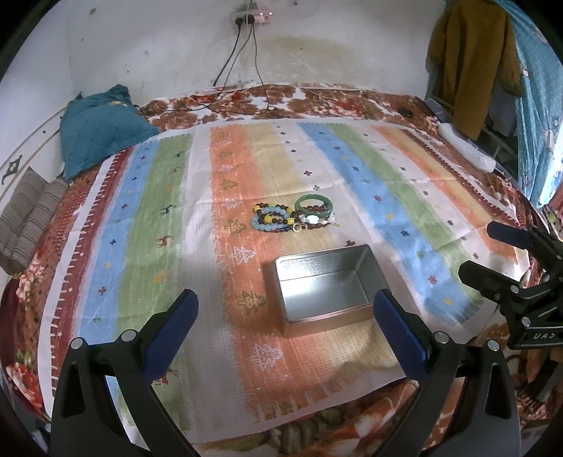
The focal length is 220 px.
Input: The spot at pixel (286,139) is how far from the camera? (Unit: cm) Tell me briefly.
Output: Close to 62.4 cm.
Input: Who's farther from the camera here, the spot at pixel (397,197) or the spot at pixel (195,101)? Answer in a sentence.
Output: That's the spot at pixel (195,101).
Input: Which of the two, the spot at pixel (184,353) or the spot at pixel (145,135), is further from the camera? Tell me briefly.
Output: the spot at pixel (145,135)
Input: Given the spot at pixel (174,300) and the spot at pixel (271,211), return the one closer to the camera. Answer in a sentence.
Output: The spot at pixel (174,300) sits closer.
